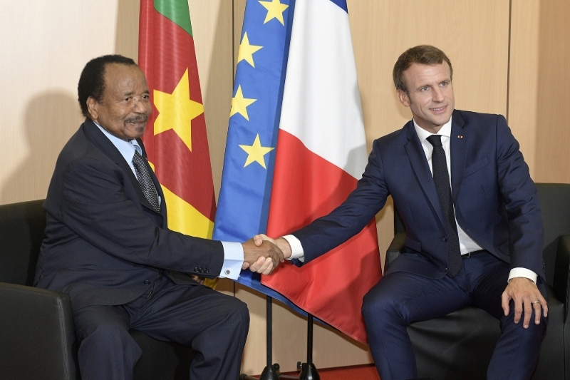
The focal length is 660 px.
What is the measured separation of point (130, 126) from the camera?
263 cm

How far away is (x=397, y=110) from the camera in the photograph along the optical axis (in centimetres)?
369

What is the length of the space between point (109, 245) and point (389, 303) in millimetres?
1120

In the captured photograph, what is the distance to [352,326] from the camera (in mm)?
3273

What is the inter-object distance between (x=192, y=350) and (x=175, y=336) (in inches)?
5.3

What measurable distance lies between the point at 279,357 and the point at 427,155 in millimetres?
1499

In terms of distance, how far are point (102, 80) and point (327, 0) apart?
1.19 m

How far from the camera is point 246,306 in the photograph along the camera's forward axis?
8.80 feet

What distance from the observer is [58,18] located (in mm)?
3270

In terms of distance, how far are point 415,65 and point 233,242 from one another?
112cm

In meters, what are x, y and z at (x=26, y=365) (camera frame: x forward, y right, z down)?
(2.28, -0.89, 0.61)

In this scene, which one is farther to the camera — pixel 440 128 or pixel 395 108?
pixel 395 108

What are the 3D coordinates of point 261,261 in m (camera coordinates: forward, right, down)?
(2.80, -0.10, 0.30)

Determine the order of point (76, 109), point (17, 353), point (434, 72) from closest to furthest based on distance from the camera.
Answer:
point (17, 353) < point (434, 72) < point (76, 109)

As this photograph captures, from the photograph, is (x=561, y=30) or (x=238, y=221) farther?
(x=561, y=30)

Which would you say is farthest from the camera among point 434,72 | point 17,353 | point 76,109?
point 76,109

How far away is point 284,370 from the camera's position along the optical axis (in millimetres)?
3732

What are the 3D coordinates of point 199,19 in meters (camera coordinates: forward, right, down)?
(3.43, -0.44, -0.89)

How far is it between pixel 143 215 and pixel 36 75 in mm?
1195

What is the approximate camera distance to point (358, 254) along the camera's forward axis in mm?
3293

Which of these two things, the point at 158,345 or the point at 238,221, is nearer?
the point at 158,345

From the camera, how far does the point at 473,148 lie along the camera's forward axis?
112 inches

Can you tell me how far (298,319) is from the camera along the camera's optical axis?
3.73 metres
